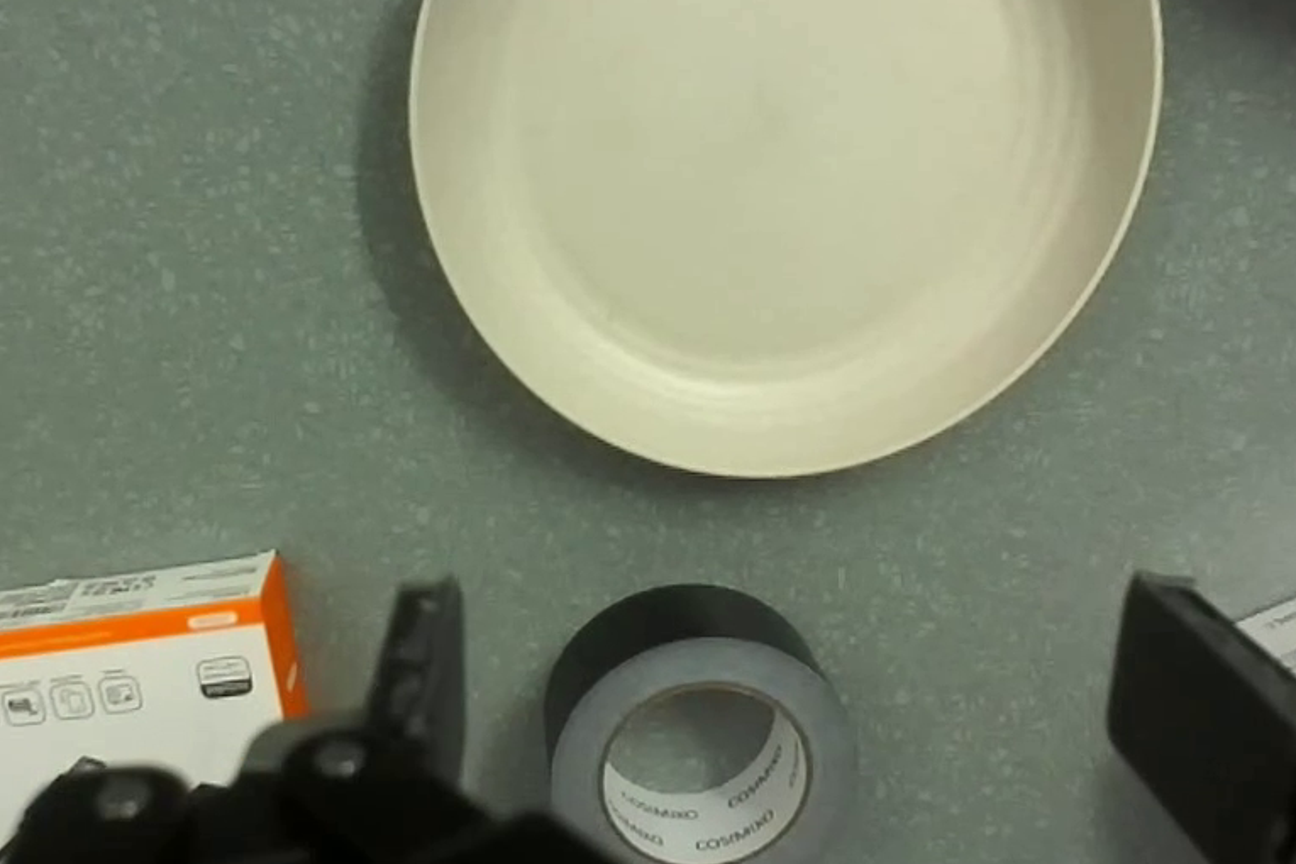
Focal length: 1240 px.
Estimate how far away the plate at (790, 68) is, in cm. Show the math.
Actual size ≈ 25.1 cm
Edge pixels: (415, 168), (1146, 168)
Size in the image = 1146 - 415 = 731 px
Distance from the camera = focal length · actual size / size in the image = 1240 · 25.1 / 731 = 42.6 cm
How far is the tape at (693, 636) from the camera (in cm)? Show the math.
Actual size ≈ 12.5 cm
Edge pixels: (571, 640), (829, 837)
Size in the image = √((829 - 571)² + (837 - 640)²) = 325 px
Distance from the camera = focal length · actual size / size in the image = 1240 · 12.5 / 325 = 47.7 cm
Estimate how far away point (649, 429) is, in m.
0.454
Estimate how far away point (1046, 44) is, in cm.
43.3
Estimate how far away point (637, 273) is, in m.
0.458
